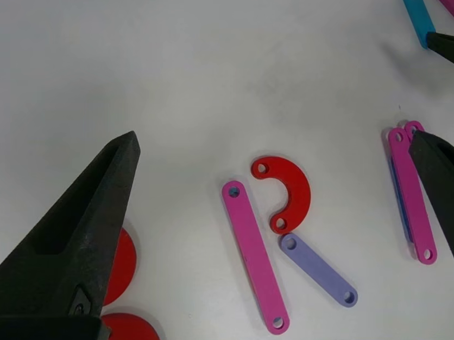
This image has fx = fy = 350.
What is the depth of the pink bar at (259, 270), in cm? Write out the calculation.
True span ≈ 13.2 cm
Opposite edges: (230, 181), (280, 333)
Apparent span = sqrt((280 - 230)^2 + (333 - 181)^2) = 160 px
Distance from the camera = focal length * true span / apparent span = 350 * 13.2 / 160 = 28.9 cm
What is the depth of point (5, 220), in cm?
26.4
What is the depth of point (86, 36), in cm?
30.0
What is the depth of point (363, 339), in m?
0.307
